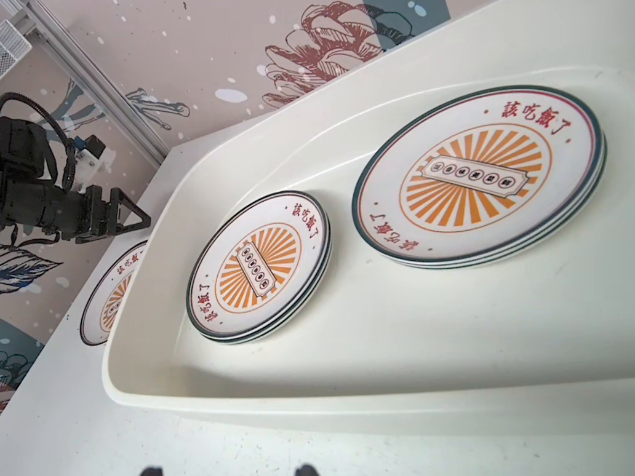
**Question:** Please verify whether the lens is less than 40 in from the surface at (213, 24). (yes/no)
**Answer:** Yes.

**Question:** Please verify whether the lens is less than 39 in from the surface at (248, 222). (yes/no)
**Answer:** Yes.

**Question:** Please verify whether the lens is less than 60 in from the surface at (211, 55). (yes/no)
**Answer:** Yes.

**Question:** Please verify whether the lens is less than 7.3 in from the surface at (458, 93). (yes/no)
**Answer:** No.

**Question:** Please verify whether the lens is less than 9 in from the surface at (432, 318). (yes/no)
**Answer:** No.

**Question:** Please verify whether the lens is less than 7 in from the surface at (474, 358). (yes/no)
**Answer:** No.

